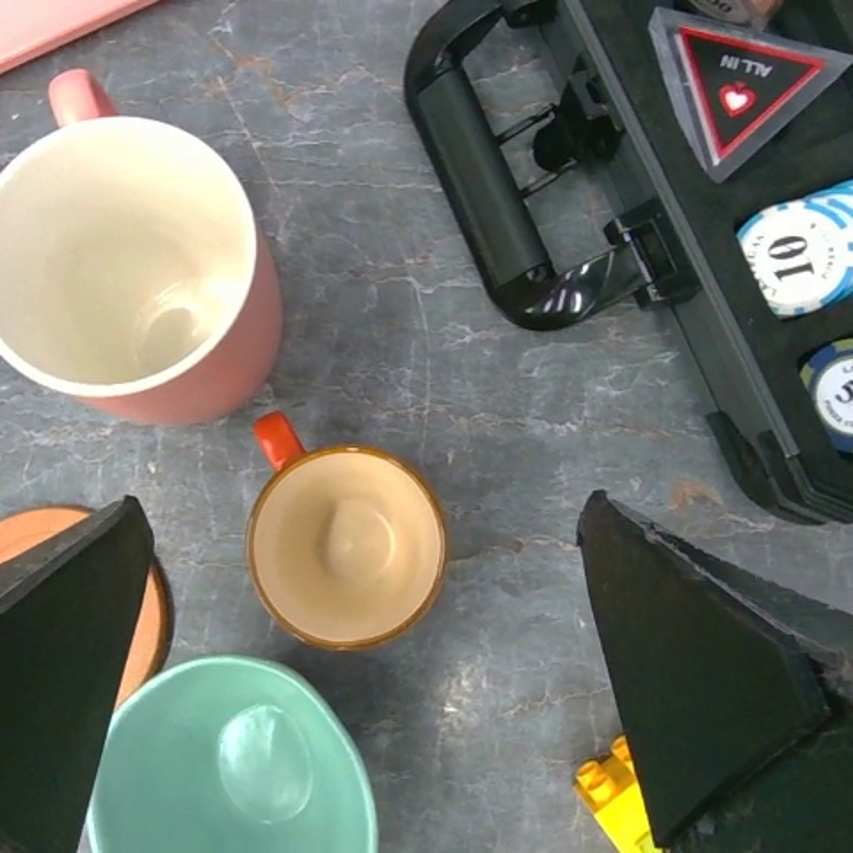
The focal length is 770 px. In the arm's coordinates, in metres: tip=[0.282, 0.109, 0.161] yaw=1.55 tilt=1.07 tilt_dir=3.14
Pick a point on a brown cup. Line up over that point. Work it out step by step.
Brown cup: pixel (345, 542)
Spot straight below the gripper: (380, 542)
Offset right in the image ≈ -0.014 m
Offset up in the image ≈ 0.000 m
Image right, in the arm's axes = (cos(yaw), sin(yaw)) = (cos(1.55), sin(1.55)) = (0.021, 1.000)
Image up, in the arm's axes = (-sin(yaw), cos(yaw)) = (-1.000, 0.021)
Move = offset right × image right + offset up × image up = -0.014 × (0.021, 1.000) + 0.000 × (-1.000, 0.021) = (0.000, -0.014) m
New position = tip + move = (0.282, 0.109) + (0.000, -0.014) = (0.282, 0.095) m
Length of the move = √(0.000² + (-0.014)²) = 0.014 m
Lined up already (within 0.02 m)? 0.014 < 0.02, so yes
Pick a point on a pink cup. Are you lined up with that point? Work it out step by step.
Pink cup: pixel (121, 267)
Spot straight below the gripper: (380, 542)
Offset right in the image ≈ -0.094 m
Offset up in the image ≈ 0.099 m
Image right, in the arm's axes = (cos(yaw), sin(yaw)) = (cos(1.55), sin(1.55)) = (0.021, 1.000)
Image up, in the arm's axes = (-sin(yaw), cos(yaw)) = (-1.000, 0.021)
Move = offset right × image right + offset up × image up = -0.094 × (0.021, 1.000) + 0.099 × (-1.000, 0.021) = (-0.101, -0.092) m
New position = tip + move = (0.282, 0.109) + (-0.101, -0.092) = (0.181, 0.017) m
Length of the move = √((-0.101)² + (-0.092)²) = 0.137 m
Lined up (within 0.02 m)? 0.137 ≥ 0.02, so no
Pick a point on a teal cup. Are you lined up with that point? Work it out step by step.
Teal cup: pixel (231, 768)
Spot straight below the gripper: (380, 542)
Offset right in the image ≈ -0.056 m
Offset up in the image ≈ -0.083 m
Image right, in the arm's axes = (cos(yaw), sin(yaw)) = (cos(1.55), sin(1.55)) = (0.021, 1.000)
Image up, in the arm's axes = (-sin(yaw), cos(yaw)) = (-1.000, 0.021)
Move = offset right × image right + offset up × image up = -0.056 × (0.021, 1.000) + (-0.083) × (-1.000, 0.021) = (0.082, -0.058) m
New position = tip + move = (0.282, 0.109) + (0.082, -0.058) = (0.364, 0.051) m
Length of the move = √(0.082² + (-0.058)²) = 0.100 m
Lined up (within 0.02 m)? 0.100 ≥ 0.02, so no
